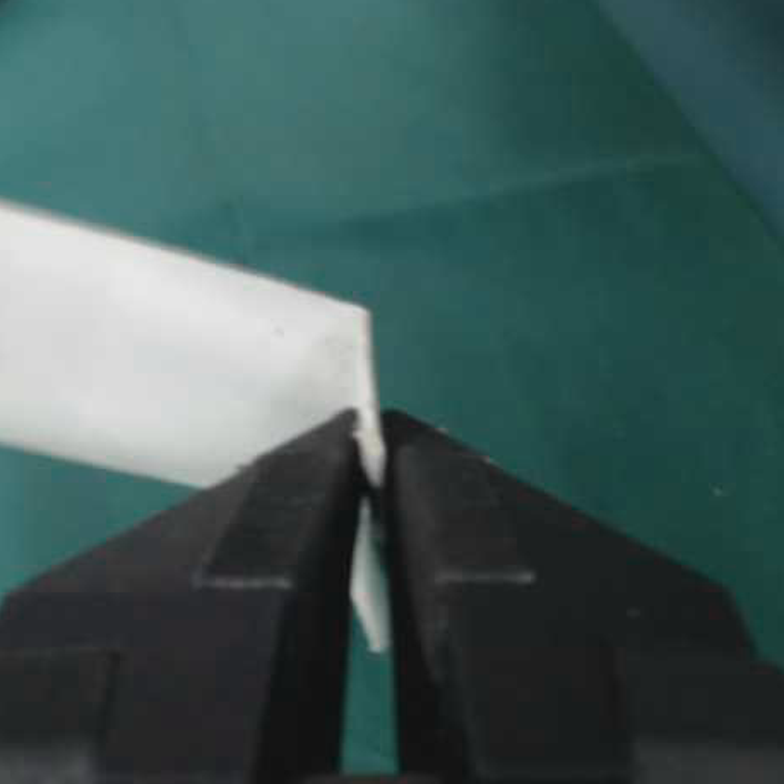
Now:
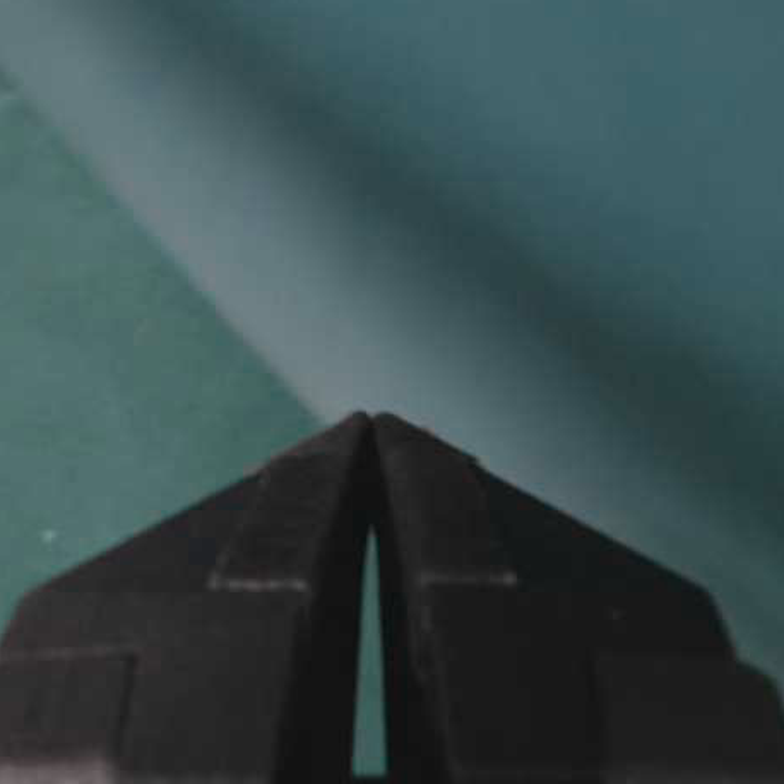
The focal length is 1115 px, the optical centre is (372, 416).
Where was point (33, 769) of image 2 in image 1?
on the gripper
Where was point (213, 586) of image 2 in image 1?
on the gripper
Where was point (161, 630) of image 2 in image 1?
on the gripper
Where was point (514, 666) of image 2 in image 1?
on the gripper
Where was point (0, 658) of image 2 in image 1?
on the gripper
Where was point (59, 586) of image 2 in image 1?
on the gripper
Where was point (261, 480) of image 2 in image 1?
on the gripper
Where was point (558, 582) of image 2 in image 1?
on the gripper
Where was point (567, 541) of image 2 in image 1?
on the gripper
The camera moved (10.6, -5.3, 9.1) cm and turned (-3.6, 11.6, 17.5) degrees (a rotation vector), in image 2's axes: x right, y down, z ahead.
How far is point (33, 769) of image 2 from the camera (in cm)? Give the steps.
In image 1: it moves with the camera, so can't triangulate
Estimated depth ≈ 7.8 cm
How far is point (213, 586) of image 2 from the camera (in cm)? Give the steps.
In image 1: it moves with the camera, so can't triangulate
Estimated depth ≈ 9.3 cm
